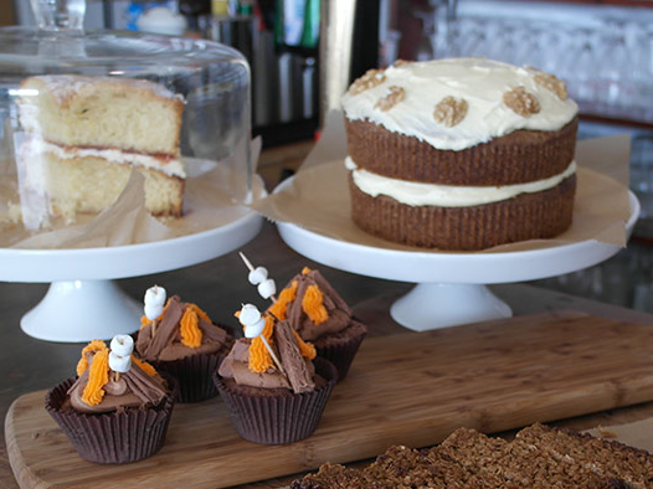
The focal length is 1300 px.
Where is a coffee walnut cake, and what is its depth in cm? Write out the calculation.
Position in the image: (461, 153)
Endpoints: (346, 145), (575, 163)
Span in the image = √((575 - 346)² + (163 - 145)²) = 230 px
Actual span ≈ 18.6 cm
Distance from the camera = focal length × actual span / span in the image = 1300 × 18.6 / 230 = 105.1 cm
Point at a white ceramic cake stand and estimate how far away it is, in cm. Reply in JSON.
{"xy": [67, 273], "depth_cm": 97.4}
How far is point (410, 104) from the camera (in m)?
1.049
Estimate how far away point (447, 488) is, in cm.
81.4
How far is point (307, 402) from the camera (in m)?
0.868
